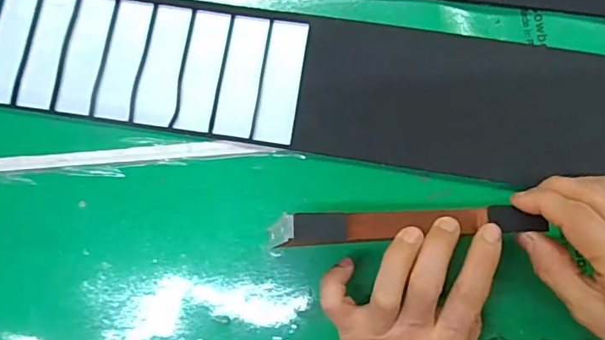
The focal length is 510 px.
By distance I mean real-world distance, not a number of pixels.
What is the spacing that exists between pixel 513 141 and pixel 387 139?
0.287 ft

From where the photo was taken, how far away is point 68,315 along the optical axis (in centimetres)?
34.5

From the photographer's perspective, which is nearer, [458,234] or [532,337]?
[458,234]

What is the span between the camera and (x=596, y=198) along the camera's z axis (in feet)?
0.85

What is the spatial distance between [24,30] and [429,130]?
301 mm

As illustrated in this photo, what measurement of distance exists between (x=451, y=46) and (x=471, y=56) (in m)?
0.02

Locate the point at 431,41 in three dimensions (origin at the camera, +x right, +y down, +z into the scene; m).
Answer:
(0.092, -0.091, 0.355)

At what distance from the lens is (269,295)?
339mm

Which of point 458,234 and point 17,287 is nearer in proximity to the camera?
point 458,234

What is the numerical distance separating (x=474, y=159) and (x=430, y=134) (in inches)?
1.37

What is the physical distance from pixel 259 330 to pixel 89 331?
0.367 ft

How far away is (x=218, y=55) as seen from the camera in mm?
360

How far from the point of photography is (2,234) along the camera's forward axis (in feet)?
1.14

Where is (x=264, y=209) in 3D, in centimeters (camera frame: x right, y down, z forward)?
(-2.5, 2.6, 34.7)

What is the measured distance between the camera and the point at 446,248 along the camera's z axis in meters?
0.27

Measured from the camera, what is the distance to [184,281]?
13.43 inches

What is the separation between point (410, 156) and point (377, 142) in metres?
0.03

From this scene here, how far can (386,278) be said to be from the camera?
0.27 m

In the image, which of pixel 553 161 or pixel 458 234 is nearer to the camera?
pixel 458 234

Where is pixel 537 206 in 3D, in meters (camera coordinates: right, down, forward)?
(0.129, 0.020, 0.273)

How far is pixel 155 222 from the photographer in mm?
350
